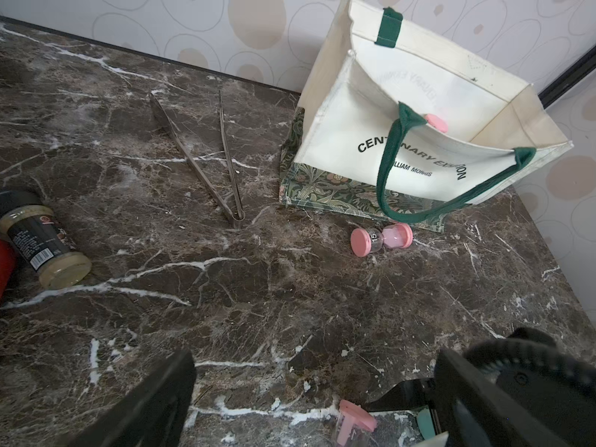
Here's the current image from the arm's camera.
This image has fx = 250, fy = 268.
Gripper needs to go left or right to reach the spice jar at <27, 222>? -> Left
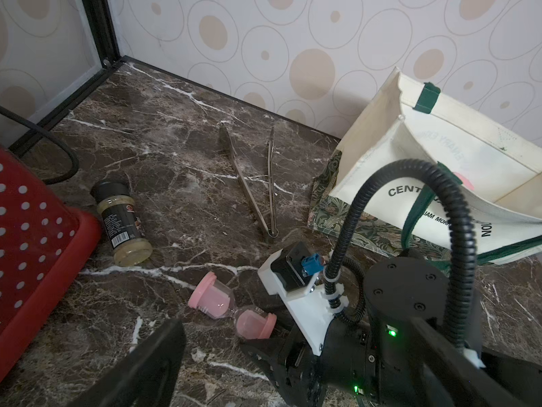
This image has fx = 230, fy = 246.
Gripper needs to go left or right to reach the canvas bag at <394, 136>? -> Right
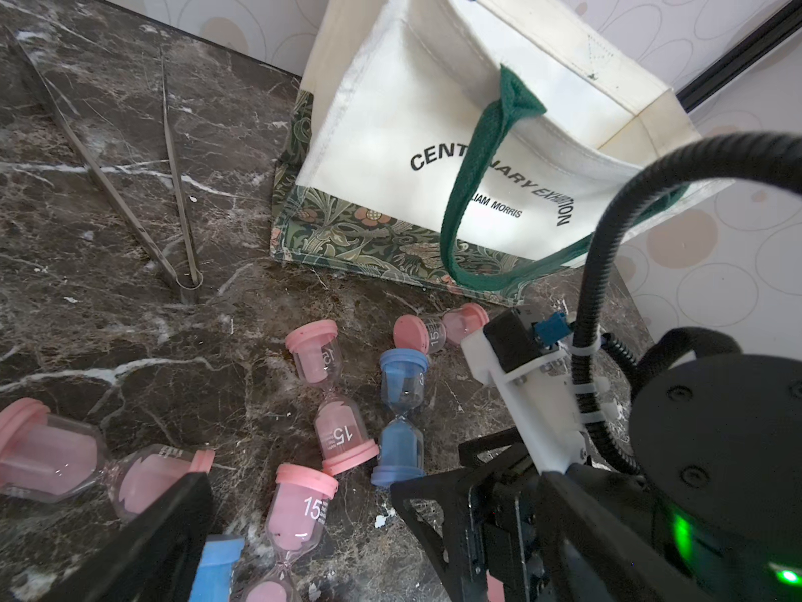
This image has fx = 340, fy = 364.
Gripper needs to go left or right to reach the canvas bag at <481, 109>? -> Right
